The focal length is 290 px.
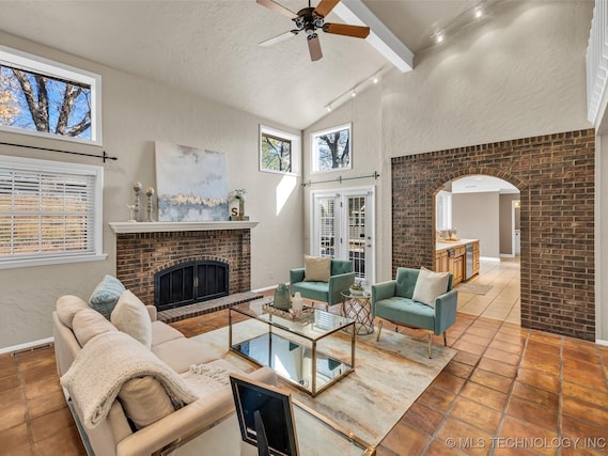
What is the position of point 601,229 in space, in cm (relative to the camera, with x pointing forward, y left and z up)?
(367, -364, -1)

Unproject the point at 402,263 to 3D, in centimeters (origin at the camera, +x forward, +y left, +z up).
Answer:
(533, -177, -64)

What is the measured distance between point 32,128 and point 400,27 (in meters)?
5.30

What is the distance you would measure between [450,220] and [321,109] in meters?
6.36

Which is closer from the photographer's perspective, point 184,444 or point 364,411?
point 184,444

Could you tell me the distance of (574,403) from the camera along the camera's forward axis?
2.43 meters

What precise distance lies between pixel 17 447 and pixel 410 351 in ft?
11.2

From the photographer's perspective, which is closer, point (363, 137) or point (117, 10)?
point (117, 10)

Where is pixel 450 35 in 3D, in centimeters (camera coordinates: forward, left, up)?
(473, -233, 307)

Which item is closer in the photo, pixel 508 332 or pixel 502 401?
pixel 502 401

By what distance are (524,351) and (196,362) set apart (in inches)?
140

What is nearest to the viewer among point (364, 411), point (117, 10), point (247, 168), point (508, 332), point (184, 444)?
point (184, 444)

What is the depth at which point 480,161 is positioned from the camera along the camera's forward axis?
450 centimetres

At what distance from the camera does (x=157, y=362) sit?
1414 mm

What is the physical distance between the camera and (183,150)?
479cm

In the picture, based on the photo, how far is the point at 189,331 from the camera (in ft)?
12.9

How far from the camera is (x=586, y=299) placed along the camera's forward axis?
3755 millimetres

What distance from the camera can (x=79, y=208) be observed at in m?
3.80

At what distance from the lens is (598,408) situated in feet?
7.77

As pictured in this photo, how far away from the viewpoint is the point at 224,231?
5393 millimetres

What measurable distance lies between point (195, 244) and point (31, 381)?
2.63 meters

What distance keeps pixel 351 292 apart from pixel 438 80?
3763mm

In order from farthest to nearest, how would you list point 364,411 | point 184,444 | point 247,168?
1. point 247,168
2. point 364,411
3. point 184,444
